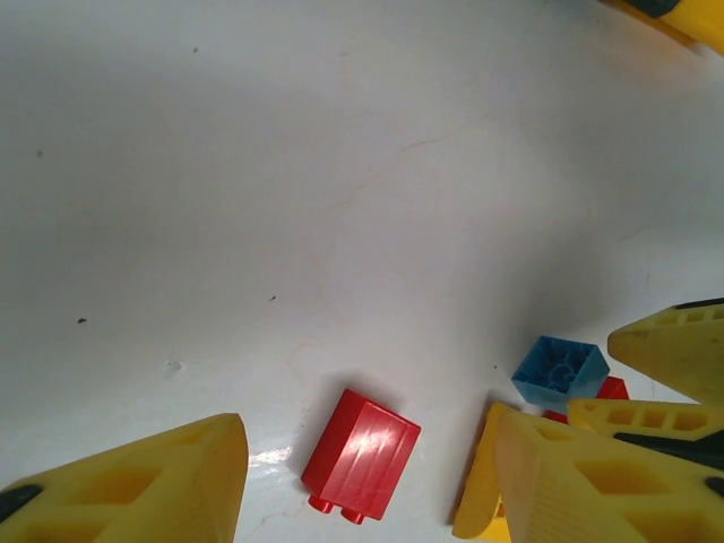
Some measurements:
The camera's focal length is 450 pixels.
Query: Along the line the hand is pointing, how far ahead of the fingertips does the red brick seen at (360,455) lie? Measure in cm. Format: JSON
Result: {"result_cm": 4.8}
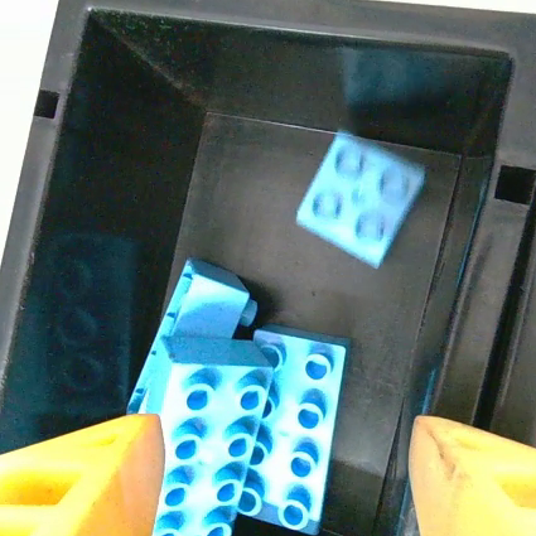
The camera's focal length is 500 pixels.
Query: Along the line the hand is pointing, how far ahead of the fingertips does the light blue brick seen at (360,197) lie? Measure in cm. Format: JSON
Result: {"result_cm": 8.1}
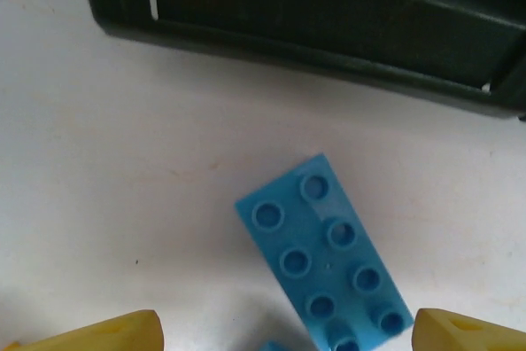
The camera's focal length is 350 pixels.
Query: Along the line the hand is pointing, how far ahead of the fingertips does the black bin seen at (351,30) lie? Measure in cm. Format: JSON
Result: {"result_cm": 2.8}
